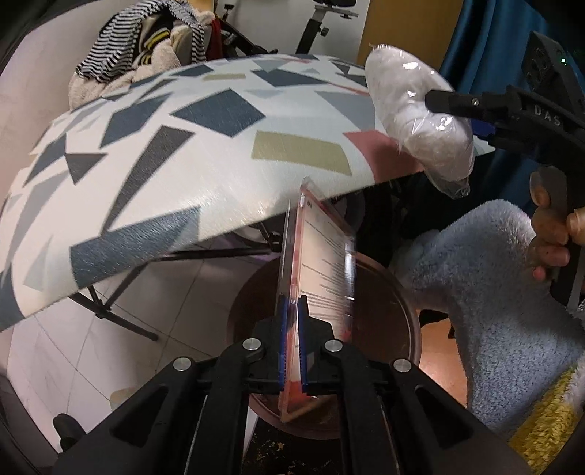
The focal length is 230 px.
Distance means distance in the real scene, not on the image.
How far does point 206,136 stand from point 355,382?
0.23 meters

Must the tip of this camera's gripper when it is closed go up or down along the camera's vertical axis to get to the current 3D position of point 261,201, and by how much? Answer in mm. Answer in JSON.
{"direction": "up", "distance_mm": 65}

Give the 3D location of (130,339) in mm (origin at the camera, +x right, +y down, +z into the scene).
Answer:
(-476, 288, 496)

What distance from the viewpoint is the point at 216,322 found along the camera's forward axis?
57.1 centimetres

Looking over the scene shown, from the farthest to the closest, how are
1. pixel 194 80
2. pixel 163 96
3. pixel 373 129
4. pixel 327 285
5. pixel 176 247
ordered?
pixel 194 80 > pixel 163 96 > pixel 373 129 > pixel 327 285 > pixel 176 247

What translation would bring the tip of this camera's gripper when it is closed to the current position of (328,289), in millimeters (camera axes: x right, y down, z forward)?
(29, 1, 38)

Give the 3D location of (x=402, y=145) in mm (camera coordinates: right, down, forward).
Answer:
(80, -70, 135)

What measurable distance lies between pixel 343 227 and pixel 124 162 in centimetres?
23.1

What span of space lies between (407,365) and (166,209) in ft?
0.55

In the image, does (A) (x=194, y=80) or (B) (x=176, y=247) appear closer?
(B) (x=176, y=247)

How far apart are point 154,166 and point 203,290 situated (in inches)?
20.19

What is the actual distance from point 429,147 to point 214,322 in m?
0.61

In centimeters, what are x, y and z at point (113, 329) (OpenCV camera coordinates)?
(-55.3, 26.9, 49.9)

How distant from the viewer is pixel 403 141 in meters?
0.13

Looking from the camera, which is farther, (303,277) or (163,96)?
(163,96)

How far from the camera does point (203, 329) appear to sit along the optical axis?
0.56 meters

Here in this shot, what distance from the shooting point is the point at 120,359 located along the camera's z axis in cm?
45.7

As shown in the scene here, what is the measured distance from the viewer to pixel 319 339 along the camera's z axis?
9.1 centimetres

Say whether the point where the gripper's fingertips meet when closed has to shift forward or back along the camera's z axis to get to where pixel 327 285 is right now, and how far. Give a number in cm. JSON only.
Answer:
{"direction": "forward", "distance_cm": 3.8}

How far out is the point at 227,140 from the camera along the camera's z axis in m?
0.19

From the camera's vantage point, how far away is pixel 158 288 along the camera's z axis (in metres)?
0.60

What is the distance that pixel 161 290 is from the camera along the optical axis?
0.60 meters

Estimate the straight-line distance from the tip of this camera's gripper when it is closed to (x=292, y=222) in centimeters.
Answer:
5.9

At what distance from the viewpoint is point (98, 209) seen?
136 millimetres

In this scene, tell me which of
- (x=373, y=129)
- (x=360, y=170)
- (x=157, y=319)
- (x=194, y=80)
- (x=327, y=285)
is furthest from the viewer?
(x=157, y=319)

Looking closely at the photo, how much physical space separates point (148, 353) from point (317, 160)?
648mm

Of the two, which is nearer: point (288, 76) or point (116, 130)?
point (116, 130)
